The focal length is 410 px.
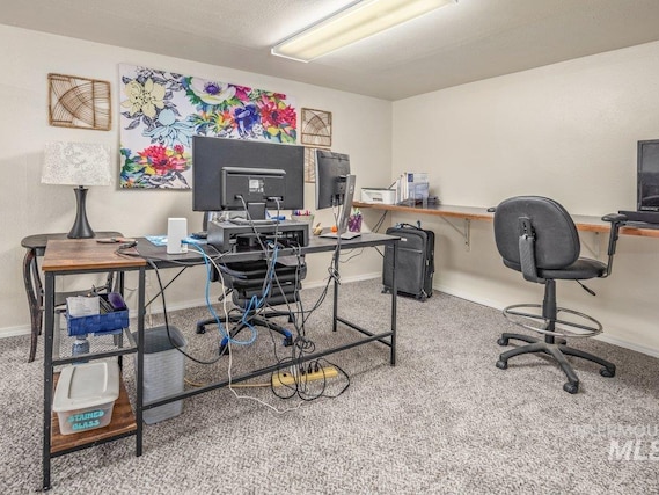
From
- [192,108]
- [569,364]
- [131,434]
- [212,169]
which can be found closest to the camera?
[131,434]

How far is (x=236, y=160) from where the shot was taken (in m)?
2.03

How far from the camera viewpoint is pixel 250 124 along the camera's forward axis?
379 cm

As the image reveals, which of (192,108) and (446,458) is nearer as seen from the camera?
(446,458)

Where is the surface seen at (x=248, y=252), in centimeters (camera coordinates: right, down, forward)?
(-38, 2, 193)

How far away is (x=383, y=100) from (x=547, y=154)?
2.05 metres

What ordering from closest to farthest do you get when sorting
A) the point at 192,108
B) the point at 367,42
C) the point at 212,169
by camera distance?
the point at 212,169, the point at 367,42, the point at 192,108

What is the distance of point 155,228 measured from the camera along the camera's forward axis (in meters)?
3.48

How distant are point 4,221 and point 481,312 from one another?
3781 millimetres

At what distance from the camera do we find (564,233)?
89.0 inches

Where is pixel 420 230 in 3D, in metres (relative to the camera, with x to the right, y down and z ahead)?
(0.92, -0.17, 4.06)

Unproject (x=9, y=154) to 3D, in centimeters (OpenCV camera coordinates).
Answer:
(-219, -64, 288)

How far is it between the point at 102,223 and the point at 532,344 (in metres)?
3.25

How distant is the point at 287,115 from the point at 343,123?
0.72 metres

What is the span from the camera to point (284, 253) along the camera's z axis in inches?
79.5

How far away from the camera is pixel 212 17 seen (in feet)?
8.22

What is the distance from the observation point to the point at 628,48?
111 inches

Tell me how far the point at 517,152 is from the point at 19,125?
3.87 meters

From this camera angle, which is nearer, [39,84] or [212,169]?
[212,169]

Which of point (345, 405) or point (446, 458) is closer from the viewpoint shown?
point (446, 458)

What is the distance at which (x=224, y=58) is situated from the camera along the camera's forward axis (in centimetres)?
336

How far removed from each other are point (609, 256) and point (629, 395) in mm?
776

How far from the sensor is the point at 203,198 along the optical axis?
1.98 metres
